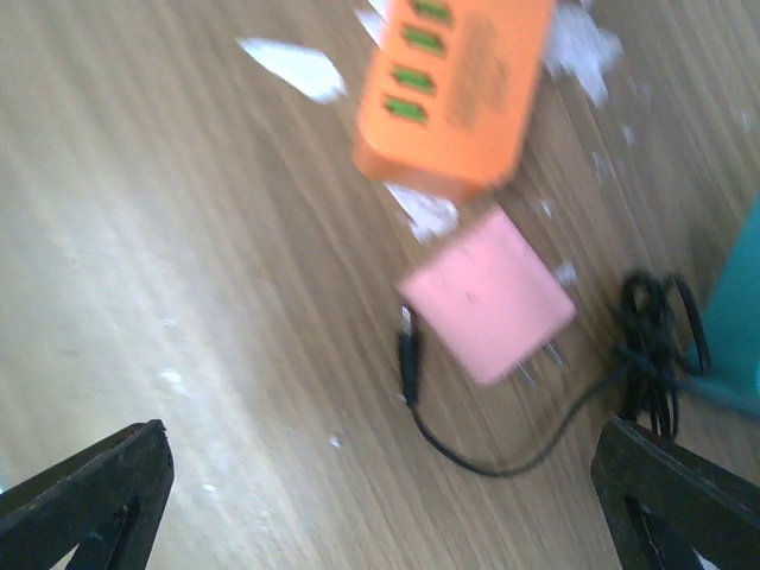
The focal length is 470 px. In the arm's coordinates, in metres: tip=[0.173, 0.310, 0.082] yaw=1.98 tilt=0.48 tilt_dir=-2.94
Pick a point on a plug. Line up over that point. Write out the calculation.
Plug: at (410, 350)
Going straight down, the gripper lands at: (363, 379)
Offset right in the image ≈ 0.016 m
Offset up in the image ≈ 0.011 m
Image right, in the arm's axes = (cos(yaw), sin(yaw)) = (cos(1.98), sin(1.98)) = (-0.398, 0.917)
Image up, in the arm's axes = (-sin(yaw), cos(yaw)) = (-0.917, -0.398)
Move = offset right · image right + offset up · image up = 0.016 · (-0.398, 0.917) + 0.011 · (-0.917, -0.398) = (-0.016, 0.010) m
Target = tip + move = (0.173, 0.310) + (-0.016, 0.010) = (0.157, 0.320) m
Length of the move = √((-0.016)² + 0.010²) = 0.019 m
Lined up before moving (within 0.02 m)? 0.019 < 0.02, so yes
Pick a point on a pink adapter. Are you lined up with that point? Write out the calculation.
Pink adapter: at (487, 293)
Going straight down, the gripper lands at: (363, 379)
Offset right in the image ≈ 0.037 m
Offset up in the image ≈ 0.031 m
Image right, in the arm's axes = (cos(yaw), sin(yaw)) = (cos(1.98), sin(1.98)) = (-0.398, 0.917)
Image up, in the arm's axes = (-sin(yaw), cos(yaw)) = (-0.917, -0.398)
Move = offset right · image right + offset up · image up = 0.037 · (-0.398, 0.917) + 0.031 · (-0.917, -0.398) = (-0.043, 0.022) m
Target = tip + move = (0.173, 0.310) + (-0.043, 0.022) = (0.130, 0.332) m
Length of the move = √((-0.043)² + 0.022²) = 0.048 m
Lined up (within 0.02 m)? 0.048 ≥ 0.02, so no
